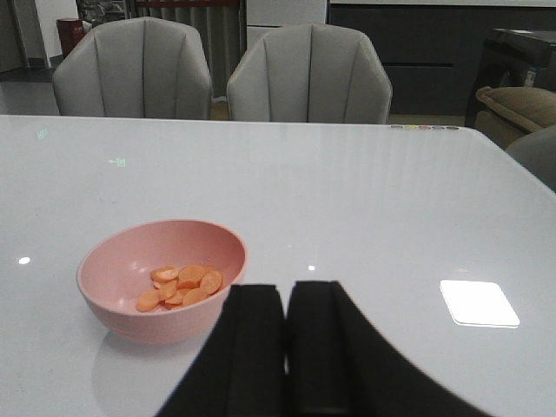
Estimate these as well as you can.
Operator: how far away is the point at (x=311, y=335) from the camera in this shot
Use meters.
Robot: Approximately 0.088 m
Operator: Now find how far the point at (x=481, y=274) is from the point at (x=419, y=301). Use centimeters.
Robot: Approximately 8.8 cm
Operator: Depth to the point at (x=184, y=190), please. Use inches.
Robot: Approximately 23.9 in
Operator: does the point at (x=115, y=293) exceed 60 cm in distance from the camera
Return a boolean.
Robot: False
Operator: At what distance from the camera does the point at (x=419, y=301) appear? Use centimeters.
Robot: Approximately 40.1 cm
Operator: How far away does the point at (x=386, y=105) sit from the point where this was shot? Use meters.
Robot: Approximately 1.173 m
